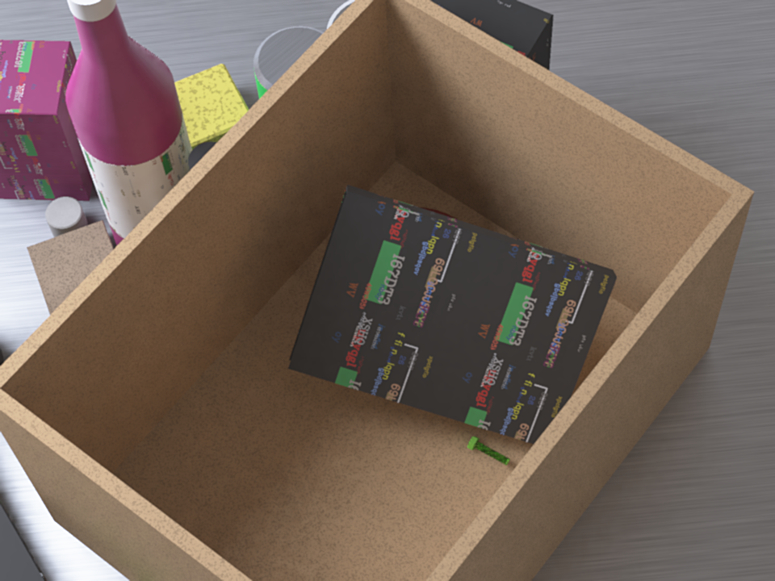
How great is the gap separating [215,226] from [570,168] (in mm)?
250

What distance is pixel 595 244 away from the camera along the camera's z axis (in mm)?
1231

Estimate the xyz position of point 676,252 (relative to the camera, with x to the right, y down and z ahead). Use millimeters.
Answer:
(201, -26, 1163)

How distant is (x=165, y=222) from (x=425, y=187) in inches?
12.16

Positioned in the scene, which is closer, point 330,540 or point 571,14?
point 330,540

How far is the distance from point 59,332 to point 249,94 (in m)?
0.402

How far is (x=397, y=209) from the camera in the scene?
3.777ft

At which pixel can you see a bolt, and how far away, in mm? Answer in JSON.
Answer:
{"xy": [487, 450], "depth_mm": 1214}

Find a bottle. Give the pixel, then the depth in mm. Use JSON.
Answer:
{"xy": [124, 117], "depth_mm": 1135}

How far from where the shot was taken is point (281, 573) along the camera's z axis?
3.878 ft

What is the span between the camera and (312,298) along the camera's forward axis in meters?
1.169

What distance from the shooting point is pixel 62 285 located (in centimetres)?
128.1

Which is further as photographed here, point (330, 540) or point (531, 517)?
point (330, 540)

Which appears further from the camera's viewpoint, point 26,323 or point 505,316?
point 26,323

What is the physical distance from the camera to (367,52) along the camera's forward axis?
1188 mm

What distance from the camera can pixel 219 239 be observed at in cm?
115.6

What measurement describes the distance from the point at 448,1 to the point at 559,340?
0.842 feet

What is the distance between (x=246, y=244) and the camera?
119.8 centimetres

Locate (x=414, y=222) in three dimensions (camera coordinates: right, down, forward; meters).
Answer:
(0.019, -0.047, 1.154)
